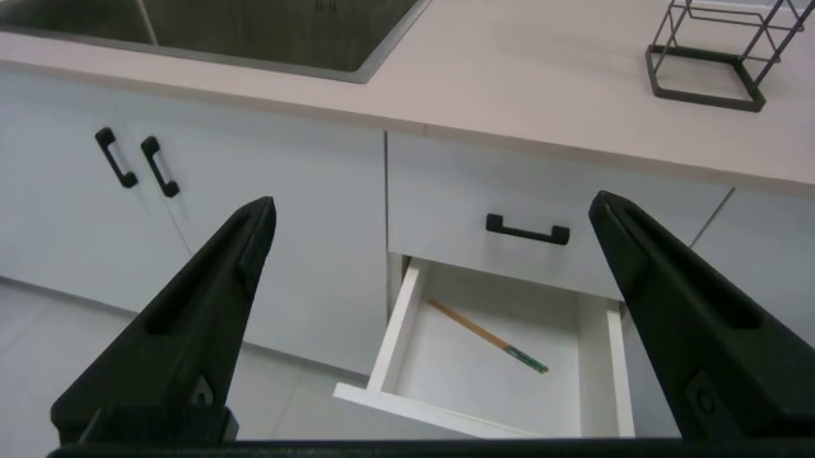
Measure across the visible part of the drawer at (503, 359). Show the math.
True size ≈ 33.1 cm
Edge pixels: (386, 335), (627, 385)
Apparent size = √((627 - 386)² + (385 - 335)²) = 246 px
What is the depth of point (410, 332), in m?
0.698
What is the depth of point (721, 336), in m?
0.078
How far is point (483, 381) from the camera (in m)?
0.679
